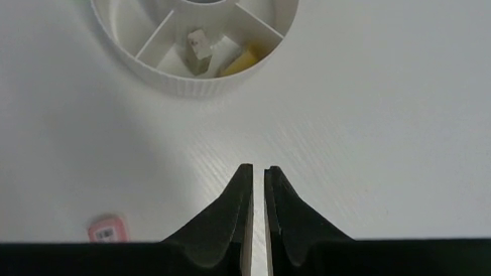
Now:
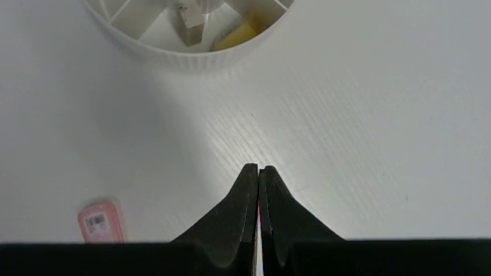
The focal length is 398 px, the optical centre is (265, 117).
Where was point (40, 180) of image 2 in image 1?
[54, 198]
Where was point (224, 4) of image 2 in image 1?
[225, 37]
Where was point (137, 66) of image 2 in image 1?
[145, 94]
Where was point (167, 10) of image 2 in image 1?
[176, 45]
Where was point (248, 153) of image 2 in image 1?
hidden
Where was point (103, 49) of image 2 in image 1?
[114, 79]
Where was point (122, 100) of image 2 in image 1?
[131, 124]
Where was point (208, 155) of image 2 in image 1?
[208, 174]
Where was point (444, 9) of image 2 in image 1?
[413, 45]
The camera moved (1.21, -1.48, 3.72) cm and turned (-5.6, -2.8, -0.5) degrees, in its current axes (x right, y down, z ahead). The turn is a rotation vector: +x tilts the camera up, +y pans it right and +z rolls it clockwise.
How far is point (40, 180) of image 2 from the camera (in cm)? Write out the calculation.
Match in image 1: (54, 198)
Lens distortion: small
Without the rotation = (54, 198) rotated by (5.6, 2.8, 0.5) degrees = (81, 155)
Parallax in x = 81 - 40 = 41 px
Pixels from centre = 81 - 265 = -184 px
Depth = (focal length × move right - pixels from centre × move ahead) / parallax = (398 × 1.21 - (-184) × 3.72) / 41 = (481.58 - (-684.48)) / 41 = 1166.06 / 41 = 28.4 cm
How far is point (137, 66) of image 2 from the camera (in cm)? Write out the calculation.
Match in image 1: (145, 94)
Lens distortion: small
Without the rotation = (145, 94) rotated by (5.6, 2.8, 0.5) degrees = (165, 54)
Parallax in x = 165 - 137 = 28 px
Pixels from centre = 165 - 265 = -100 px
Depth = (focal length × move right - pixels from centre × move ahead) / parallax = (398 × 1.21 - (-100) × 3.72) / 28 = (481.58 - (-372)) / 28 = 853.58 / 28 = 30.5 cm
